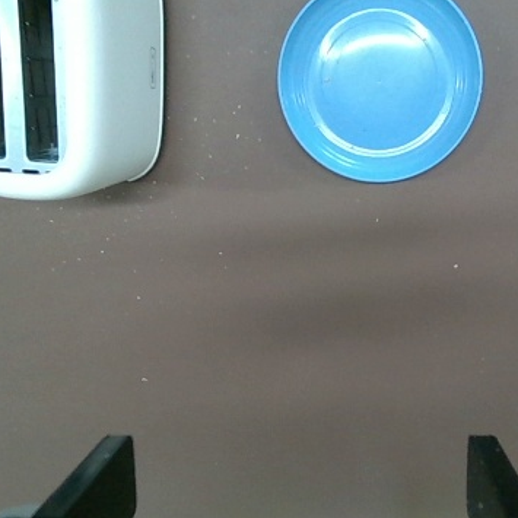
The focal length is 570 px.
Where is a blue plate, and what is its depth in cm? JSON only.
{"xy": [381, 70], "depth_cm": 56.2}
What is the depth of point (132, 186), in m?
0.602
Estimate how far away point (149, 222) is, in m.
0.612
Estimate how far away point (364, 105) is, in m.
0.571
